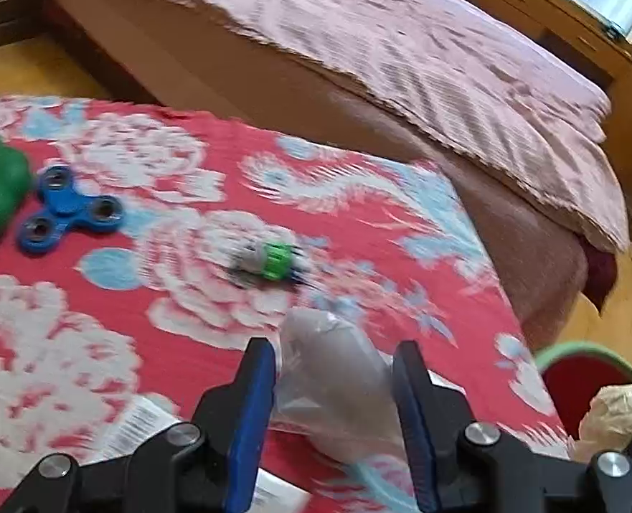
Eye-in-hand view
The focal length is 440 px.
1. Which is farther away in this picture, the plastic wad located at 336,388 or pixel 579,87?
pixel 579,87
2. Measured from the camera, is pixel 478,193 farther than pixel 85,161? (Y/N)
Y
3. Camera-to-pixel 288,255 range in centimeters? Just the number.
27.6
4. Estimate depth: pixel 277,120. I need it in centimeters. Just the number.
85.4
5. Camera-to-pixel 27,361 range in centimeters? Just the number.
18.6
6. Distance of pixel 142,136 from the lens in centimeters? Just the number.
32.7
